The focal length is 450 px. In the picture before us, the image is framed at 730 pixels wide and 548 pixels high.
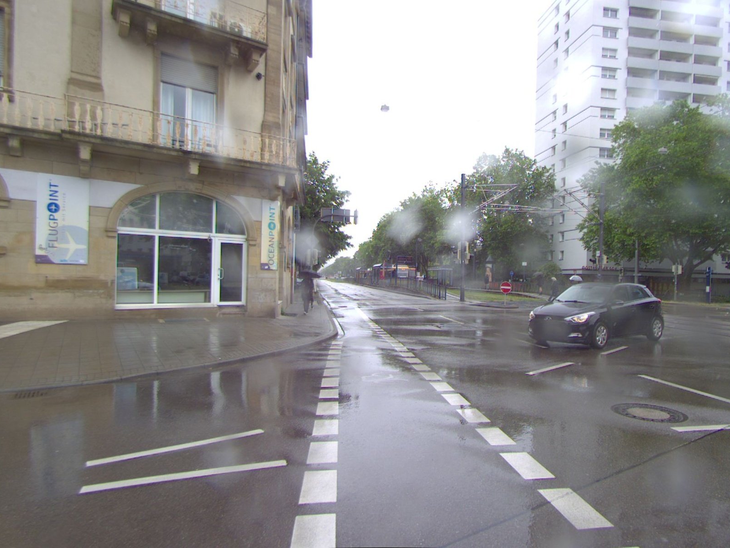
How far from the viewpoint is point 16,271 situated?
1174cm

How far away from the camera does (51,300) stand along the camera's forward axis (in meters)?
12.1

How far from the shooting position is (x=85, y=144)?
1177 cm

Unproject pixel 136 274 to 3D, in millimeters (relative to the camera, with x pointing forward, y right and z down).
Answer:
(13339, -6567, 16)

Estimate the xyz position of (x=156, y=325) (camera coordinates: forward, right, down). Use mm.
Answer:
(13520, -6096, 1446)

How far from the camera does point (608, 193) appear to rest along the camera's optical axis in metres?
51.4

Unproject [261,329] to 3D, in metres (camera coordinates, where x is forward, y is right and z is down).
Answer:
(14.93, -3.39, 1.75)

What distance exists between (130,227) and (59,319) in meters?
2.93

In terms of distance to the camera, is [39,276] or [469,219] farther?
[469,219]

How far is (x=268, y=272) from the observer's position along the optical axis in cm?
1507

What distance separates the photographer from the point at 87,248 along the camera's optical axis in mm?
12488

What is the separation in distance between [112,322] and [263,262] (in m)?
4.52

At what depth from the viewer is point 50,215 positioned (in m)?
12.1

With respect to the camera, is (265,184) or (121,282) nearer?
(121,282)

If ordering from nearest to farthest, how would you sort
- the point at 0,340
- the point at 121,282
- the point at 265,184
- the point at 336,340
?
the point at 336,340 < the point at 0,340 < the point at 121,282 < the point at 265,184

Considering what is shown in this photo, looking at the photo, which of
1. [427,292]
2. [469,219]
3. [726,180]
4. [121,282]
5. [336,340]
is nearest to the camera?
[336,340]

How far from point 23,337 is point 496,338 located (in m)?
19.8

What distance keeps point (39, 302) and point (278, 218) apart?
27.2 ft

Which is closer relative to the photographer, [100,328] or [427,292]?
[100,328]

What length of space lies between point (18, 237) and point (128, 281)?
2.74 m

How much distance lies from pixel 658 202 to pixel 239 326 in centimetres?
4385

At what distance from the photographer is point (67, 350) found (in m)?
12.4

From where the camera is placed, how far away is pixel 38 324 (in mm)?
11089
